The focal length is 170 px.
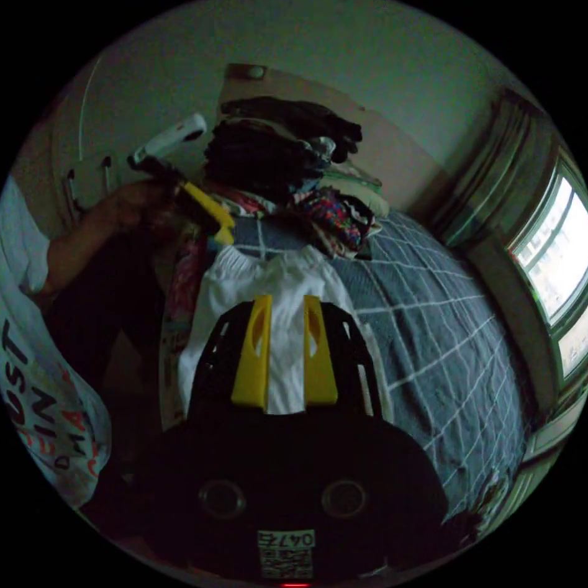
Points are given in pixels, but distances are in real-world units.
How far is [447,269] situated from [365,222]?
0.839m

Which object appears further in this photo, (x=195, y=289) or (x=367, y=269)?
(x=367, y=269)

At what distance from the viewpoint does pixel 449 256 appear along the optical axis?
1103mm

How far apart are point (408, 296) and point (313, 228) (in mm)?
403

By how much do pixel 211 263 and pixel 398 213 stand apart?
4.754 ft

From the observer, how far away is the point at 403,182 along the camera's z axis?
3.768 feet

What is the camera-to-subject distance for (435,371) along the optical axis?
1.285 feet

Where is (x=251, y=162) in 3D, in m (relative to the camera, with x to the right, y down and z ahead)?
(-0.128, -0.394, 0.432)

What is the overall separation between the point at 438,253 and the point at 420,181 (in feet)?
2.339

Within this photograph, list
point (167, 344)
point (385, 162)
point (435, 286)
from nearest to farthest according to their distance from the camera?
point (167, 344) < point (435, 286) < point (385, 162)

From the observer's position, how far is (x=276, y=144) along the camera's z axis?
38.3cm

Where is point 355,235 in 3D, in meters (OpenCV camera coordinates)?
(0.193, -0.186, 0.514)

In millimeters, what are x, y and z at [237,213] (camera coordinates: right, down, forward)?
(-174, -248, 496)

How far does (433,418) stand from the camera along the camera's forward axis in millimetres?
303

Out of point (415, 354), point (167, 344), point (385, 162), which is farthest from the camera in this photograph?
point (385, 162)

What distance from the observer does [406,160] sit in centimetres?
99.7

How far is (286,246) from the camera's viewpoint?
487 millimetres

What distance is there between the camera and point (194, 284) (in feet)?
1.117

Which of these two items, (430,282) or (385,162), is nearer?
(430,282)

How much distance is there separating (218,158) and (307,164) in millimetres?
305

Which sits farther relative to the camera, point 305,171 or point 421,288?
point 421,288

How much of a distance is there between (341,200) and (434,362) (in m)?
0.635

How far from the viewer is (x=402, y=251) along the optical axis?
29.64 inches
